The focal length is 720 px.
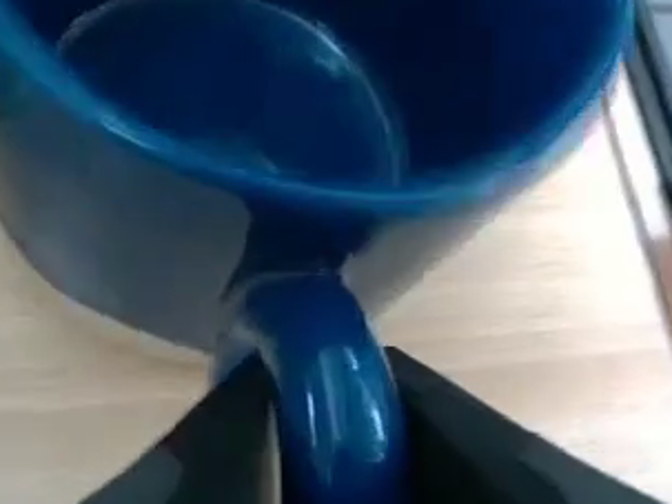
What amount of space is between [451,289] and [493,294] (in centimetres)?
1.2

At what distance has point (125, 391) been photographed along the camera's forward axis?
0.509 ft

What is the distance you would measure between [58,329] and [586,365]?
133mm

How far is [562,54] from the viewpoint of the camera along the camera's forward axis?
11.6 cm

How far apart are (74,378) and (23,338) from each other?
1.4 centimetres

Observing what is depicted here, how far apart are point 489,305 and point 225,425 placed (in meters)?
0.12

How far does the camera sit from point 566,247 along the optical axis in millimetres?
205

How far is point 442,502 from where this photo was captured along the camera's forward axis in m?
0.07

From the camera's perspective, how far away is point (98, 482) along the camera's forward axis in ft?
0.48

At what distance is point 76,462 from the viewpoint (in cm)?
14.7

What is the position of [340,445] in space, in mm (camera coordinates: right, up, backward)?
(0, -20, -74)

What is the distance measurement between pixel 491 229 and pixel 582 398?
0.05 meters

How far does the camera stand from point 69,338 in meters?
0.15

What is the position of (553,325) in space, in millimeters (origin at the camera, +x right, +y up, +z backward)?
(56, -19, -195)

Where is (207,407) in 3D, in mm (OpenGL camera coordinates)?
(-15, -18, -83)

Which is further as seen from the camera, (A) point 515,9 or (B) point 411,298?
(B) point 411,298

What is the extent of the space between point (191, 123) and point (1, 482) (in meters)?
0.09

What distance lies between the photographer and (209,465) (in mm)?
68

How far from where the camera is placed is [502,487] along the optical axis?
65mm
